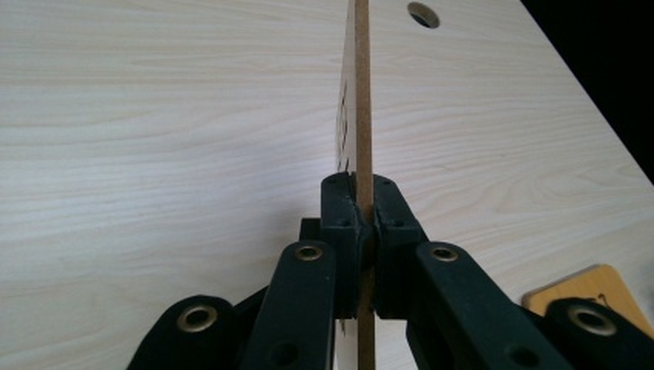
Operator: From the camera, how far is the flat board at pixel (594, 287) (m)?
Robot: 0.318
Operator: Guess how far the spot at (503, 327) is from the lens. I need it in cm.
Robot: 5.3
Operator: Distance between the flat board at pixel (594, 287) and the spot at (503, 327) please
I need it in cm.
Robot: 35.8
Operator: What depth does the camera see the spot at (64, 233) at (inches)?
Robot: 7.6
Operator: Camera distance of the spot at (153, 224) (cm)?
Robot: 21.3
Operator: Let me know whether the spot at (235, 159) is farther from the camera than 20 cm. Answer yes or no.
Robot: yes
